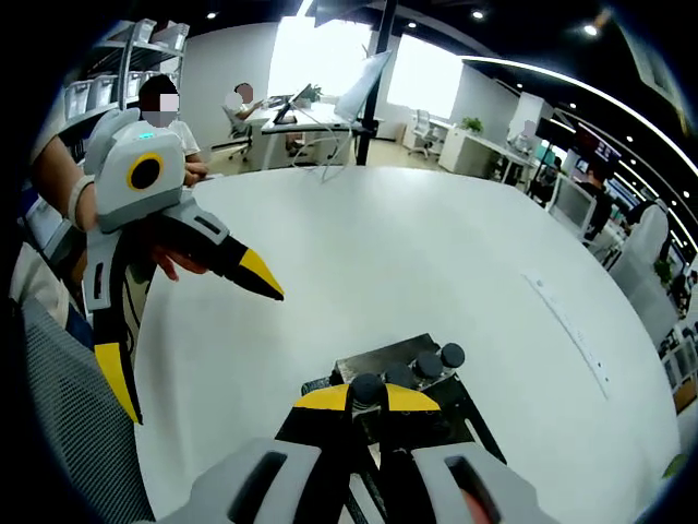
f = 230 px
For the spot at pixel (316, 401) and the spot at pixel (413, 123), whose distance to the camera is larger?
the spot at pixel (413, 123)
closest to cam between the spot at pixel (259, 96) and the spot at pixel (197, 192)?
the spot at pixel (197, 192)
Does the spot at pixel (481, 195) sit beyond the 100 centimetres mark from the camera? (Y/N)
N
What distance separates the spot at pixel (502, 344) from the spot at pixel (413, 123)? A rough figure will do. Spell it out.
four hundred fifty-four centimetres
Any idea how far the spot at pixel (376, 283) is from the spot at pixel (259, 96)? A rough figure will do. Spell it out.
four hundred twenty-seven centimetres
Camera-to-spot at pixel (376, 283) range? A rough figure will do. Spell it out.
twenty-seven centimetres
Along the viewing direction, how far away is the spot at pixel (502, 344)? A rough figure will do. Spell it out.
twenty-three centimetres
